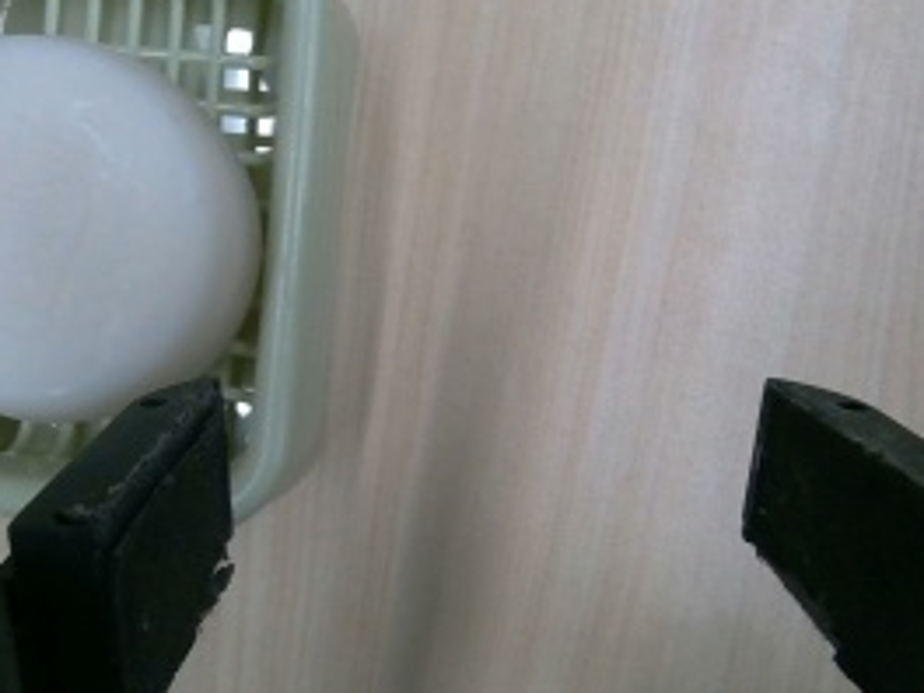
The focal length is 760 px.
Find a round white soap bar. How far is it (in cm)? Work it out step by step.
Location: (54, 211)
Edges: (56, 40), (56, 418)
Size in the image = 418 - 40 = 378 px
Real size ~ 6.1 cm
Depth = focal length * real size / size in the image = 760 * 6.1 / 378 = 12.3 cm
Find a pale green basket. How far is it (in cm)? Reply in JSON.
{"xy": [236, 22], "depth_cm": 15.7}
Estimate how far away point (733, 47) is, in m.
0.167
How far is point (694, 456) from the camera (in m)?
0.174
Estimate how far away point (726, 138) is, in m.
0.168
